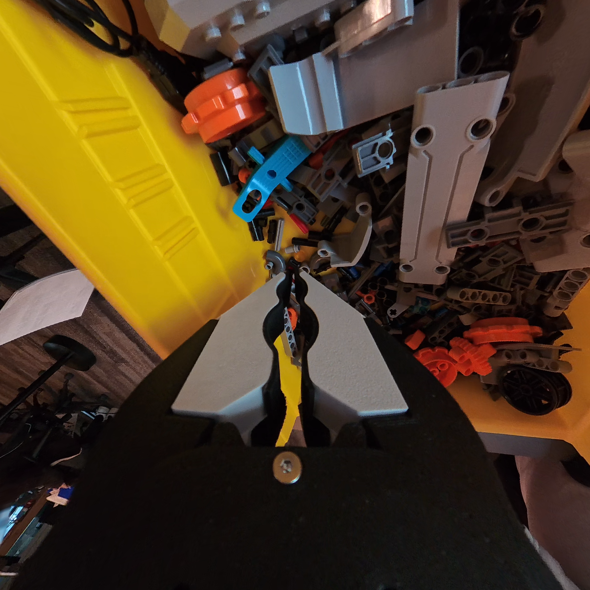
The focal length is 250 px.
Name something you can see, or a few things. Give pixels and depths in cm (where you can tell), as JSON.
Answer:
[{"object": "yellow bin", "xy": [105, 153], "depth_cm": 8.6}, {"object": "small black pin", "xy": [293, 266]}]

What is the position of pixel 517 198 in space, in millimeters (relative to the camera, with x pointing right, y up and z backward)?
(83, 36, -92)

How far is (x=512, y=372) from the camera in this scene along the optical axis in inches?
6.70

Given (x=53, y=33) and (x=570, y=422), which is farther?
(x=570, y=422)

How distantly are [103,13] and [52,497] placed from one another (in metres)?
3.612

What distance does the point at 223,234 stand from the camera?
140 mm

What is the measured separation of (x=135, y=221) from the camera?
9.5 cm

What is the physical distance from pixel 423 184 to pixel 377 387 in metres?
0.077

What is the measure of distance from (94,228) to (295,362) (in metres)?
0.164

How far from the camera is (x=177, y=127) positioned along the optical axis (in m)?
0.111

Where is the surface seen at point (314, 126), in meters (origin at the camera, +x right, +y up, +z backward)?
(0.007, 0.063, -0.093)

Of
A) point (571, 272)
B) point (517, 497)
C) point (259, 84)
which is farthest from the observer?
point (517, 497)

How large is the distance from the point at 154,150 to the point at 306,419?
0.691ft

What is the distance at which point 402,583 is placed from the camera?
3.7 centimetres

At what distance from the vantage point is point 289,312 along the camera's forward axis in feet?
0.602

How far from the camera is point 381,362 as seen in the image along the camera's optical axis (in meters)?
0.078

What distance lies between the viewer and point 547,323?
0.499ft

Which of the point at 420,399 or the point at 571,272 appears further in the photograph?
the point at 571,272
